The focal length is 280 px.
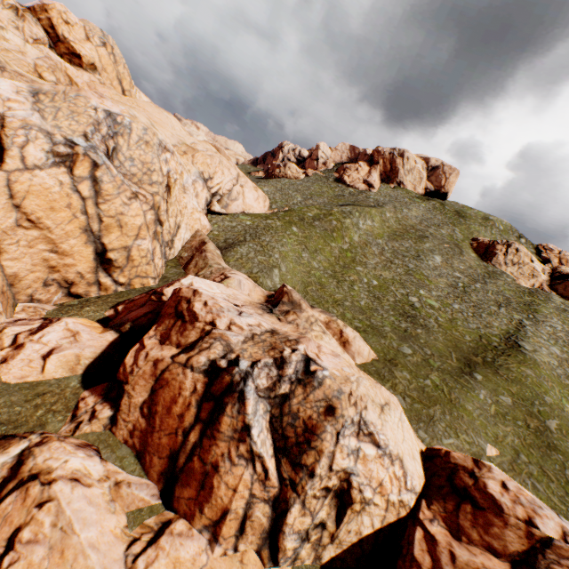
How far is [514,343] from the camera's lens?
109ft

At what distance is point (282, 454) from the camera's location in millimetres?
12562

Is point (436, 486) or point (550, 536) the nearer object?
point (550, 536)

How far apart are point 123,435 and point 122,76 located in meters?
50.0

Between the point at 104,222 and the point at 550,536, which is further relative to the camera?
the point at 104,222

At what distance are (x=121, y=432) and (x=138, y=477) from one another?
8.26ft

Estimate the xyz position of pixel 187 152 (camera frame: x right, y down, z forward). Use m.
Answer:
(-13.21, -17.91, 38.59)

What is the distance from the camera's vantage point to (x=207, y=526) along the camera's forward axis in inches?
451

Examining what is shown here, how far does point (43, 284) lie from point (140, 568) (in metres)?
19.8

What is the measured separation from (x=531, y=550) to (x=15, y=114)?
34.1m

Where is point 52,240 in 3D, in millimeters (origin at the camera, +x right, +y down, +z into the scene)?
(-16714, -3164, 20453)

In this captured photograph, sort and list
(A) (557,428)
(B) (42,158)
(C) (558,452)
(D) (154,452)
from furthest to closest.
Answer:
(A) (557,428)
(C) (558,452)
(B) (42,158)
(D) (154,452)

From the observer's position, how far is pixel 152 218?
26375 millimetres

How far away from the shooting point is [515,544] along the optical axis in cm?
1093

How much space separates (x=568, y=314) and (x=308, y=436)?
174ft

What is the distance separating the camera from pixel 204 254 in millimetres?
31266

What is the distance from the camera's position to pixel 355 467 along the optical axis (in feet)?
40.4

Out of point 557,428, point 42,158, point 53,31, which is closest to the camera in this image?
point 42,158

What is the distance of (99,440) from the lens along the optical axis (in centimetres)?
1402

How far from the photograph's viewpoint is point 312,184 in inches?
3110

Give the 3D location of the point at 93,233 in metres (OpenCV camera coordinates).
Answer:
(-14.88, -3.99, 22.20)

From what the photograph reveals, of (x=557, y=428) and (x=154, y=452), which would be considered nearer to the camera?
(x=154, y=452)

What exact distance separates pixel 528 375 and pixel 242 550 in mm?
30212
